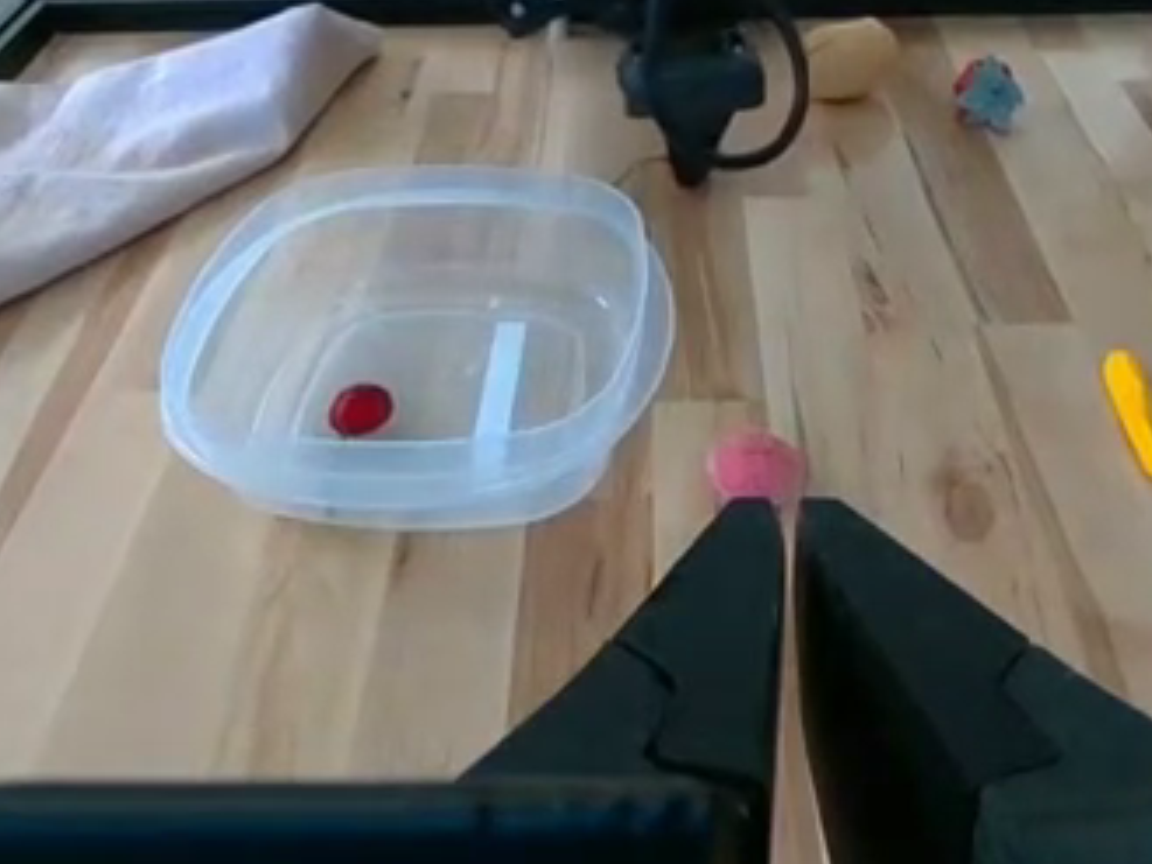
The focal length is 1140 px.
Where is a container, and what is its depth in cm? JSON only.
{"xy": [456, 285], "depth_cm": 49.6}
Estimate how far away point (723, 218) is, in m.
0.537
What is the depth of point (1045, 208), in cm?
54.4
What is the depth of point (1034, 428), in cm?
42.9
